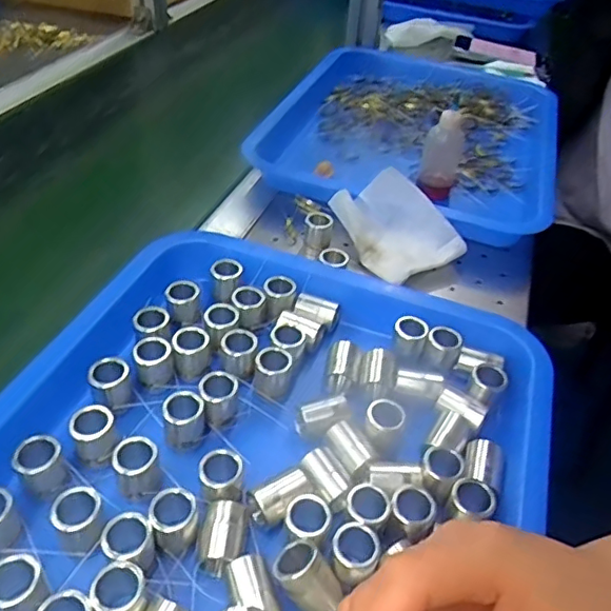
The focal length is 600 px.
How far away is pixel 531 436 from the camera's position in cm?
36.1

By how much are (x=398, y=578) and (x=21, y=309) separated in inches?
14.70

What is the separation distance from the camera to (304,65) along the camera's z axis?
1.31 metres

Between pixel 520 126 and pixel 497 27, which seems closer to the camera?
pixel 520 126

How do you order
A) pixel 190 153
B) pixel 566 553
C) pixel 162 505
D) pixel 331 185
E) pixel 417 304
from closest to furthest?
pixel 566 553
pixel 162 505
pixel 417 304
pixel 331 185
pixel 190 153

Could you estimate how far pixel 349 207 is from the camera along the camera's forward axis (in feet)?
1.74

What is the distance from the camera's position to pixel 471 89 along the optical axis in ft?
2.57

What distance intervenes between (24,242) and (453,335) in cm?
37.1

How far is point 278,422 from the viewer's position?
375 millimetres

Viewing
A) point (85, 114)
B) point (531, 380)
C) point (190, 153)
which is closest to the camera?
point (531, 380)

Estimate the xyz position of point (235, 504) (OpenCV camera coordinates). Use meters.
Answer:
(-0.036, 0.102, 0.313)

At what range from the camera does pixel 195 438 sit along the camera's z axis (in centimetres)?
35.5

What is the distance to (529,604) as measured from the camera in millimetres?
201

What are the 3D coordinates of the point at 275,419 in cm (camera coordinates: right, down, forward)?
(-1.9, 7.1, 37.6)

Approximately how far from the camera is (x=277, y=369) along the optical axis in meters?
0.38

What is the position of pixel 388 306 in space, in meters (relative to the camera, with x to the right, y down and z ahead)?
(0.060, 0.000, 0.437)

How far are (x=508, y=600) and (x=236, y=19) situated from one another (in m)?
1.08

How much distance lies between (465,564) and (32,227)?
0.49 m

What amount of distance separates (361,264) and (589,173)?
1.889 ft

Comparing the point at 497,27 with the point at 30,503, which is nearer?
the point at 30,503

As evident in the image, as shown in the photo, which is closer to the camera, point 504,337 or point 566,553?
point 566,553

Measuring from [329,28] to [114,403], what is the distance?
1115mm

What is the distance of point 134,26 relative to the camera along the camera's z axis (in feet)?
2.99
